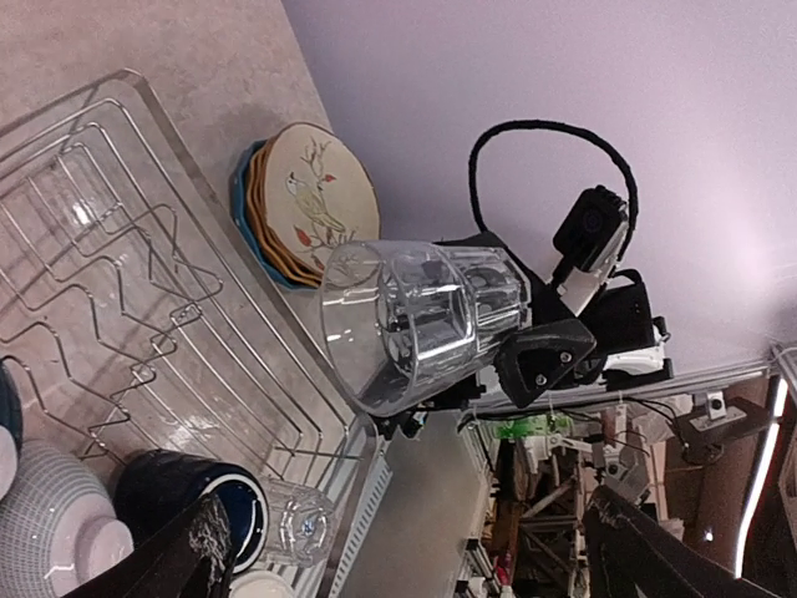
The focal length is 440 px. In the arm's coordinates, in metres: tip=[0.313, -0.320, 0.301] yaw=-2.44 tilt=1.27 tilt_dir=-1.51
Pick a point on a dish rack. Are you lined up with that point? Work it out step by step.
Dish rack: pixel (147, 333)
Where the gripper would land if lowered straight down: (75, 470)
Gap right in the picture: about 0.085 m
Gap up in the picture: about 0.121 m
Picture right, in the arm's axes = (cos(yaw), sin(yaw)) = (cos(-2.44), sin(-2.44)) = (-0.764, -0.645)
Picture up, in the arm's axes = (-sin(yaw), cos(yaw)) = (0.645, -0.764)
Move = gap right * picture right + gap up * picture up = 0.085 * (-0.764, -0.645) + 0.121 * (0.645, -0.764) = (0.013, -0.147) m
Target = tip + move = (0.313, -0.320) + (0.013, -0.147) = (0.326, -0.467) m
Distance to move = sqrt(0.013^2 + (-0.147)^2) = 0.148 m
Lined up (within 0.02 m)? 0.148 >= 0.02, so no
